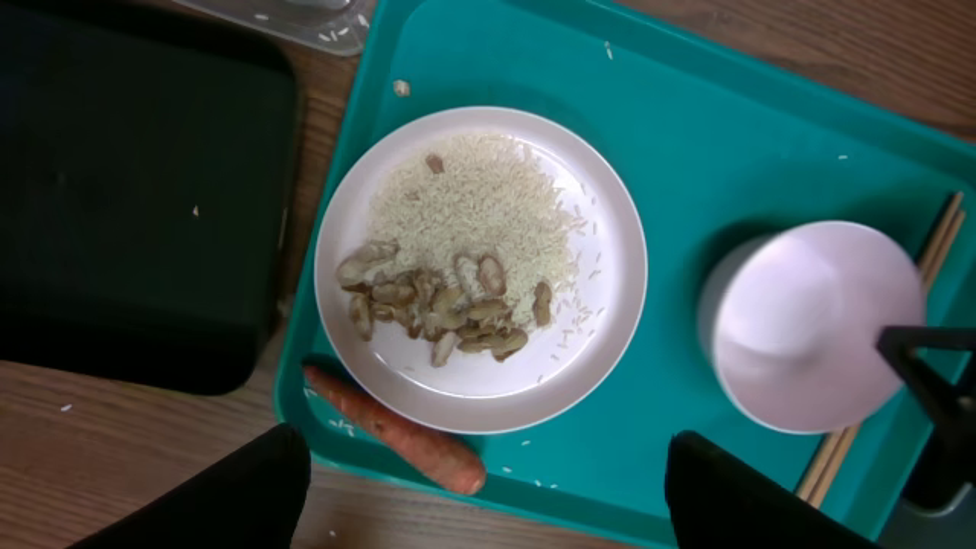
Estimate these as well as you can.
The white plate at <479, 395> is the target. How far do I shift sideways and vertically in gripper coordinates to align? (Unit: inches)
0.2 in left / 5.1 in down
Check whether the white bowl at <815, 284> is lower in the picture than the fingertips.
no
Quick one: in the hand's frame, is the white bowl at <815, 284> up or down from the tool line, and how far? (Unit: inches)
2.5 in down
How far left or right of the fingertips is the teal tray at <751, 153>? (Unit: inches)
6.2 in right
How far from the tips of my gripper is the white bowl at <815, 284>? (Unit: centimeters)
28.7 cm
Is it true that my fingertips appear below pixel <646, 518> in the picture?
no
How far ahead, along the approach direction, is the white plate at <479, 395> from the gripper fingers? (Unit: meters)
0.174 m
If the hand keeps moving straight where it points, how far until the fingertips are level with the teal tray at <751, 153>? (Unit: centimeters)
22.8 cm
